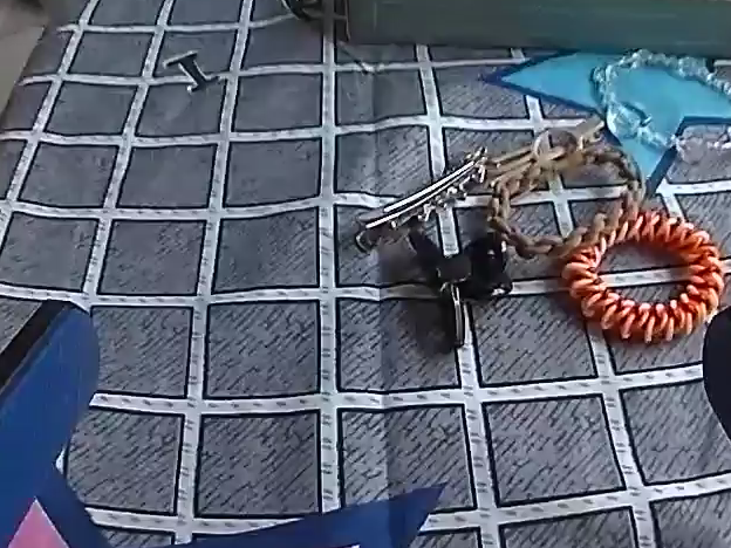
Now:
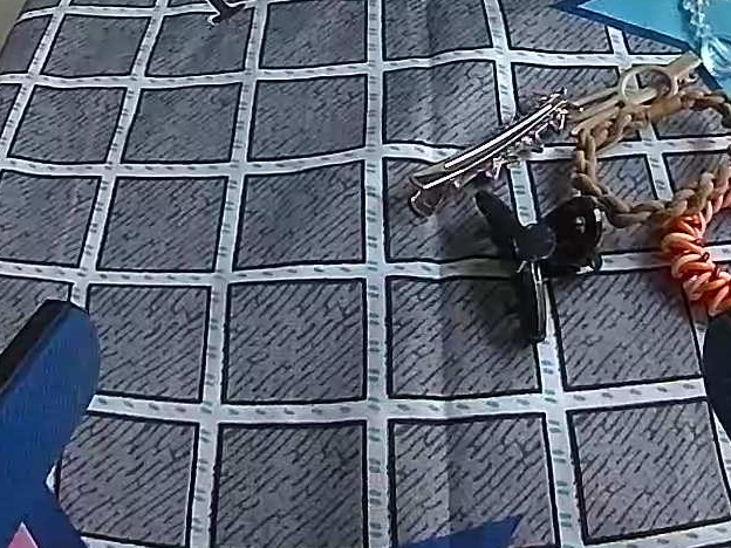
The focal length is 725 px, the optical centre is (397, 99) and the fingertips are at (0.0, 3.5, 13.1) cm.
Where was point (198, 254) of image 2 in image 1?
[182, 282]
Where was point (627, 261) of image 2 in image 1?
[534, 286]
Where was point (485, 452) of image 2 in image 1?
[415, 434]
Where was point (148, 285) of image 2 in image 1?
[141, 306]
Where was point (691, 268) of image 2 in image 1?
[585, 291]
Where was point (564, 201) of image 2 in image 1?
[479, 238]
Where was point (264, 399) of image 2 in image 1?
[237, 395]
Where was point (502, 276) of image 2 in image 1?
[430, 298]
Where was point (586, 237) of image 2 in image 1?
[495, 265]
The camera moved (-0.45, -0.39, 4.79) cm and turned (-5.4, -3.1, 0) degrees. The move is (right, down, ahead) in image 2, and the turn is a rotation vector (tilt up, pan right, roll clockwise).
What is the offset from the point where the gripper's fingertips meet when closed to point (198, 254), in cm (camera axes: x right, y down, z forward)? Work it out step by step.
Same point in image 1: (182, 282)
Lens distortion: too large to triangulate
Depth ≈ 19.7 cm
Right of the camera ≈ -5.6 cm
Down from the camera ≈ 4.4 cm
Offset = (right, down, depth) - fingertips = (-5.6, 4.4, 19.7) - (0.0, 3.5, 13.1) = (-5.6, 0.9, 6.6) cm
Between the fingers? no
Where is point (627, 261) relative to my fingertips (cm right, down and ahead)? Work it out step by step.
Same point in image 1: (534, 286)
Lens distortion: too large to triangulate
Depth ≈ 18.7 cm
Right of the camera ≈ 6.3 cm
Down from the camera ≈ 4.4 cm
Offset = (right, down, depth) - fingertips = (6.3, 4.4, 18.7) - (0.0, 3.5, 13.1) = (6.3, 0.9, 5.6) cm
Between the fingers? no
